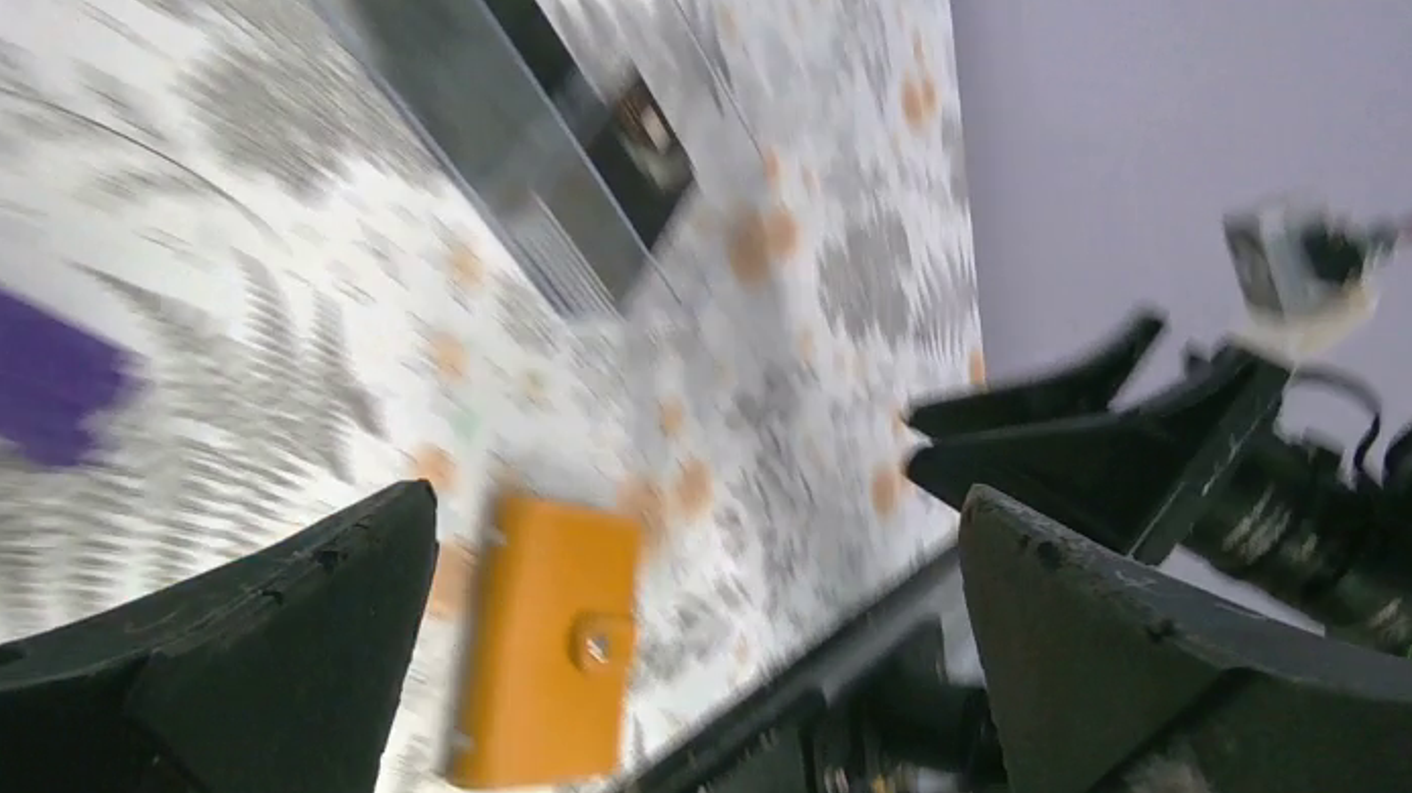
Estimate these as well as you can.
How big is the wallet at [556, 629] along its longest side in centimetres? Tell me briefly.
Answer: 10.4cm, roughly.
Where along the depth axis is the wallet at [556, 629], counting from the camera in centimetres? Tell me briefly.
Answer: Roughly 33.5cm.
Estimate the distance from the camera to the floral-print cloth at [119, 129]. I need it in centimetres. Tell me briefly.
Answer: 23.6cm, roughly.
